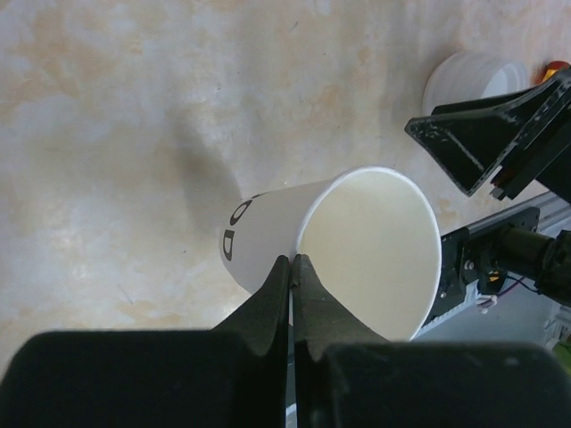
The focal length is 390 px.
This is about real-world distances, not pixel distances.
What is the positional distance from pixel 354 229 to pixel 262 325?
13.6 centimetres

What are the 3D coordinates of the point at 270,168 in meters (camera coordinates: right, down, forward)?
(-0.012, -0.036, 0.306)

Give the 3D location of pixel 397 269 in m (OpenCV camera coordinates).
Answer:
(0.058, 0.029, 0.198)

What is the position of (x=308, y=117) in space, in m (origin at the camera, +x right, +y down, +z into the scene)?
(0.018, -0.078, 0.311)

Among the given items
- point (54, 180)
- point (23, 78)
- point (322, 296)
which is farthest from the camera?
point (54, 180)

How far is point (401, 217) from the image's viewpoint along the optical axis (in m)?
0.19

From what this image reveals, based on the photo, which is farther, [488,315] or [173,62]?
[488,315]

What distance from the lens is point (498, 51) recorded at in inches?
16.78

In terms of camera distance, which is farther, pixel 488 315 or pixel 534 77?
pixel 488 315

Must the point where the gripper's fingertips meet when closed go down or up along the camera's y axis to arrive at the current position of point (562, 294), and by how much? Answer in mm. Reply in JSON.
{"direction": "down", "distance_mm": 77}

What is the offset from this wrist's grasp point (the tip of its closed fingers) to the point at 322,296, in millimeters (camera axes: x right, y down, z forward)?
(7, 2, -49)

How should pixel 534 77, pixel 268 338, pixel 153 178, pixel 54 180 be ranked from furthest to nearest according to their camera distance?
1. pixel 534 77
2. pixel 153 178
3. pixel 54 180
4. pixel 268 338

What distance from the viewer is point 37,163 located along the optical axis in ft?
0.72

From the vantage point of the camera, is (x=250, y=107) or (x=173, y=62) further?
(x=250, y=107)

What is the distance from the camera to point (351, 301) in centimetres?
20.7

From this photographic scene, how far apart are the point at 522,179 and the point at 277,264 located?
220mm

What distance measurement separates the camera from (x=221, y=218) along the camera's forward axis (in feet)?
0.96

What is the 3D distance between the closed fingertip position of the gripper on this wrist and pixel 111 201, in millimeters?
153

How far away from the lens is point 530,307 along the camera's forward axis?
690 mm

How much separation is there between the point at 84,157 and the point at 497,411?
0.25 meters

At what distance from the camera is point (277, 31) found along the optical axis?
0.28 m

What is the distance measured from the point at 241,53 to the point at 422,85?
197mm

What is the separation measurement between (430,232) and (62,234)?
21.3 centimetres

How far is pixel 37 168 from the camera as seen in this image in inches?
8.65

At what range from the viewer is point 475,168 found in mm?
287

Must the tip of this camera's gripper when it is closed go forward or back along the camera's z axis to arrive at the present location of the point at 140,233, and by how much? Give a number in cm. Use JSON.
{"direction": "forward", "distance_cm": 11.4}

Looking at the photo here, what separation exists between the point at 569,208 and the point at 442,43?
1.574ft
